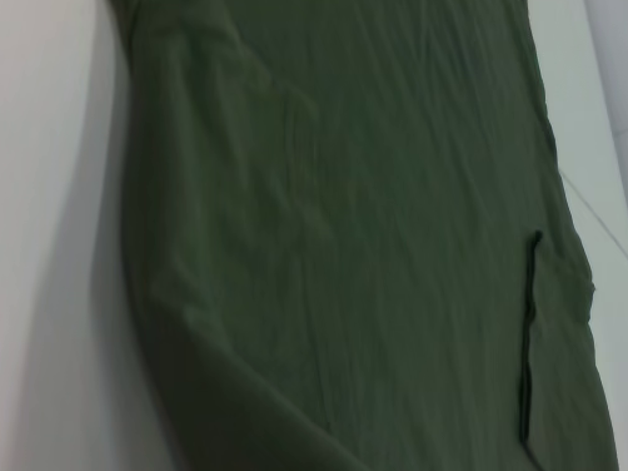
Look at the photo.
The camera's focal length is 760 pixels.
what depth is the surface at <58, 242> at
The surface at <58, 242> sits about 19.0 cm away.
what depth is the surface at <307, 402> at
The surface at <307, 402> sits about 26.0 cm away.
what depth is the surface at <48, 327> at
The surface at <48, 327> sits about 18.0 cm away.
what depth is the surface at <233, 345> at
The surface at <233, 345> sits about 23.3 cm away.
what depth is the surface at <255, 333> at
The surface at <255, 333> sits about 24.5 cm away.
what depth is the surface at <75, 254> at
The surface at <75, 254> sits about 19.3 cm away.
